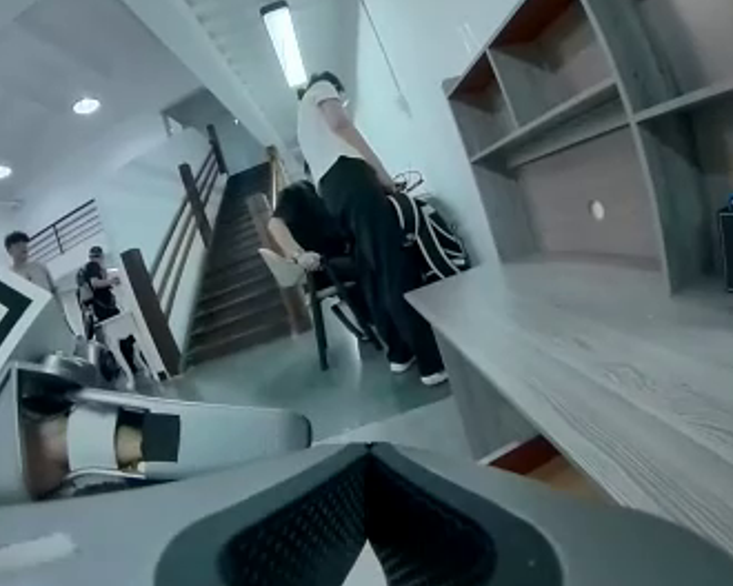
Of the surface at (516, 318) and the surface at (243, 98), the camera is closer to the surface at (516, 318).
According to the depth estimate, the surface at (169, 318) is 3.18 metres from the camera.
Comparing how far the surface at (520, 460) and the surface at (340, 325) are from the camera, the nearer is the surface at (520, 460).
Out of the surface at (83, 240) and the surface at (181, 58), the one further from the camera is the surface at (83, 240).
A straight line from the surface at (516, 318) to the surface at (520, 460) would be 0.26 metres long.
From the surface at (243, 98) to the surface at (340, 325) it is 2.64 metres.
